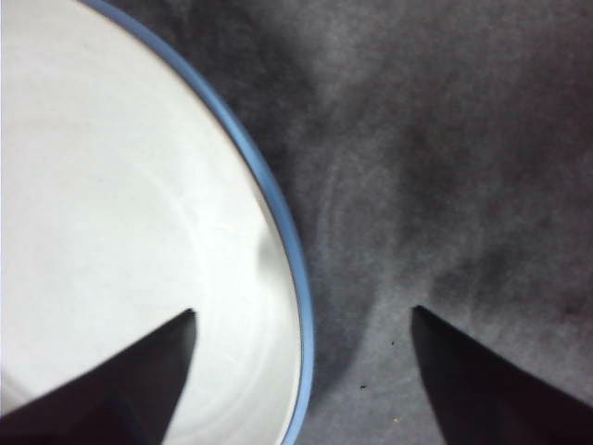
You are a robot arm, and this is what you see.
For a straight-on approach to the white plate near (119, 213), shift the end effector 2.6 inches to the left and 0.8 inches up.
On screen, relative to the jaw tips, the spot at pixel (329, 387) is lower.
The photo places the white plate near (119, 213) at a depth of 5.9 inches.
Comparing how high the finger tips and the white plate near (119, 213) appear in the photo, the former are lower.
